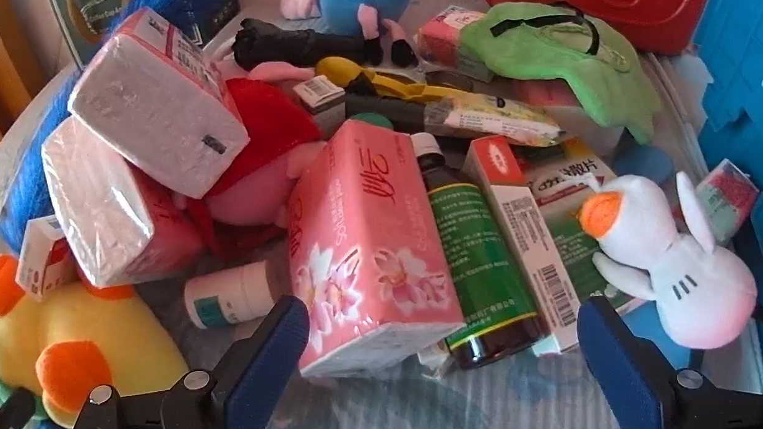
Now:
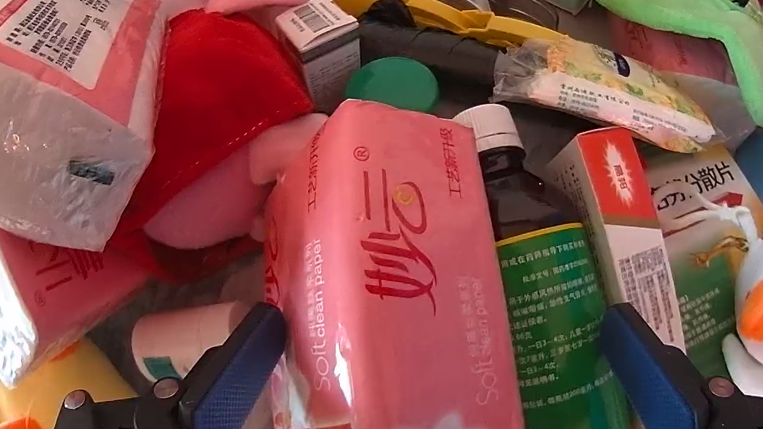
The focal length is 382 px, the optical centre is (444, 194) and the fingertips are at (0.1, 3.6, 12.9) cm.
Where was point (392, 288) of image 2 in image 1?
[374, 191]
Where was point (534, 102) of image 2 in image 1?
[446, 126]
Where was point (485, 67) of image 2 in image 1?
[422, 117]
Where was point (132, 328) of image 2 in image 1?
[184, 284]
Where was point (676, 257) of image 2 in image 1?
[555, 213]
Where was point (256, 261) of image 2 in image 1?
[274, 246]
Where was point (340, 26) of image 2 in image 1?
[334, 93]
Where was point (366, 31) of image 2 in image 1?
[348, 98]
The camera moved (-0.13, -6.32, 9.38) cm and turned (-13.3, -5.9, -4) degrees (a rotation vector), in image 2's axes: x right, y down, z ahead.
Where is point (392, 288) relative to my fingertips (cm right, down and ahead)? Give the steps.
Match in image 1: (374, 191)
Lens distortion: small
Without the rotation = (374, 191) rotated by (13.3, 5.9, 4) degrees = (416, 98)
Shift in y = 98 − 288 = -190 px
Pixels from centre = 98 − 194 = -96 px
Depth = (focal length × move down − pixels from centre × move ahead) ÷ shift = (382 × (-6.32) − (-96) × 9.38) ÷ (-190) = (-2414.24 − (-900.48)) ÷ (-190) = -1513.76 ÷ (-190) = 8.0 cm
Right of the camera = (x − centre x) × depth ÷ focal length = (392 − 444) × 8.0 ÷ 382 = -1.1 cm
Down from the camera = (y − centre y) × depth ÷ focal length = (288 − 194) × 8.0 ÷ 382 = 2.0 cm
From the fingertips = (right, down, depth) − fingertips = (-1.1, 2.0, 8.0) − (0.1, 3.6, 12.9) = (-1.2, -1.6, -4.9) cm
Between the fingers? no
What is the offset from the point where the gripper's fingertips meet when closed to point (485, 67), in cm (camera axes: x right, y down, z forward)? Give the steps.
Match in image 1: (422, 117)
Lens distortion: too large to triangulate
Depth ≈ 18.0 cm
Right of the camera ≈ 2.0 cm
Down from the camera ≈ -6.3 cm
From the fingertips = (right, down, depth) − fingertips = (2.0, -6.3, 18.0) − (0.1, 3.6, 12.9) = (1.9, -9.9, 5.1) cm
Between the fingers? no
